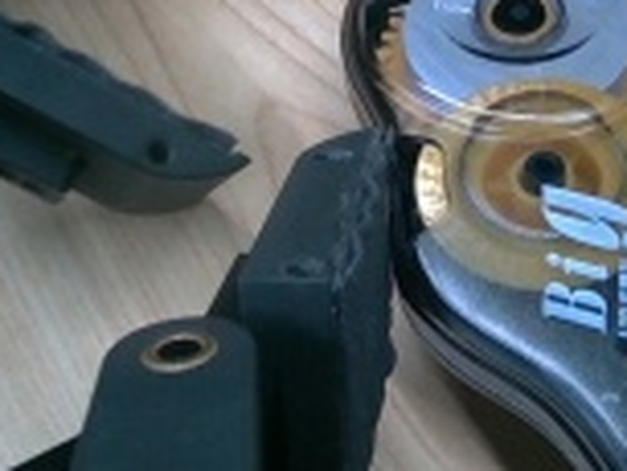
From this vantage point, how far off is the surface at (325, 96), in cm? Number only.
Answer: 14.4
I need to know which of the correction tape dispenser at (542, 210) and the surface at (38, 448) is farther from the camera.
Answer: surface at (38, 448)
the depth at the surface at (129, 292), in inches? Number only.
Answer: 5.4
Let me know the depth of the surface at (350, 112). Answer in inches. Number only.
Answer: 5.5
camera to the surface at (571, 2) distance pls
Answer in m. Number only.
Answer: 0.101
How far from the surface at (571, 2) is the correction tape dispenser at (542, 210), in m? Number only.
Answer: 0.030
